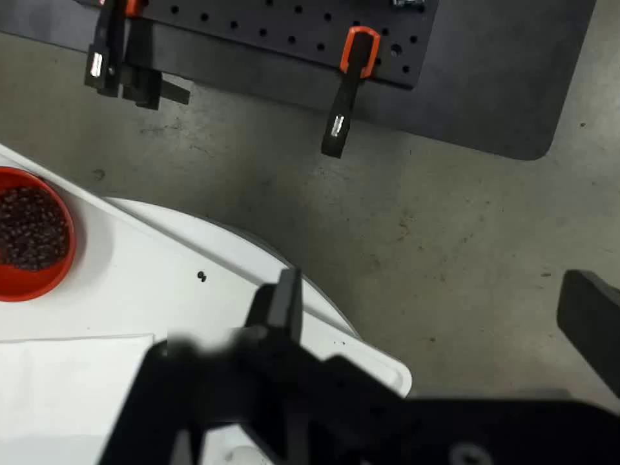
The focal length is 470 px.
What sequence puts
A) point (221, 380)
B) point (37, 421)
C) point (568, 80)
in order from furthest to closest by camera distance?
point (37, 421) > point (568, 80) > point (221, 380)

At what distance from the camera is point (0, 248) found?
2.065 feet

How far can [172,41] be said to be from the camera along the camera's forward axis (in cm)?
46.0

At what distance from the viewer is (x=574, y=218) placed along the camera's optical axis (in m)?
1.32

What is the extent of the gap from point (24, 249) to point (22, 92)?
94.1 cm

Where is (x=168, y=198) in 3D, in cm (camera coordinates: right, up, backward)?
(-40.6, 9.7, -139.2)

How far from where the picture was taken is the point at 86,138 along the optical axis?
4.509ft

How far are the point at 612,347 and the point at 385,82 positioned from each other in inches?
13.78

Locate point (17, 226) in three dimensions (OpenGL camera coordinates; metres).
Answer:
(-0.367, 0.008, -0.623)

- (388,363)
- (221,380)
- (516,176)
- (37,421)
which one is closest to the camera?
(221,380)

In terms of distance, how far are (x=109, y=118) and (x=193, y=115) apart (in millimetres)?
234

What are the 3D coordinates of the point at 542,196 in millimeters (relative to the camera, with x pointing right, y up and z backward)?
(664, 104, -1313)

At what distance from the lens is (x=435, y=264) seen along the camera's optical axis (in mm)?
1362

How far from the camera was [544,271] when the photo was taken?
1.35m

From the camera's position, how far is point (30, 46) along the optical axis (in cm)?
133.6

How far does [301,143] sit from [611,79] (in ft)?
2.85

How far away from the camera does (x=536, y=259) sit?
1342 millimetres

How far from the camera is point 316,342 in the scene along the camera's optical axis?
0.65 metres

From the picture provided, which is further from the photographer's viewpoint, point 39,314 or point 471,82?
point 39,314

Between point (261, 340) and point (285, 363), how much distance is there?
0.038ft

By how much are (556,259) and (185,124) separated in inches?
44.45

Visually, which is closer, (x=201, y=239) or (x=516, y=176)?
(x=201, y=239)

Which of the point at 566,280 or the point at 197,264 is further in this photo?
the point at 197,264
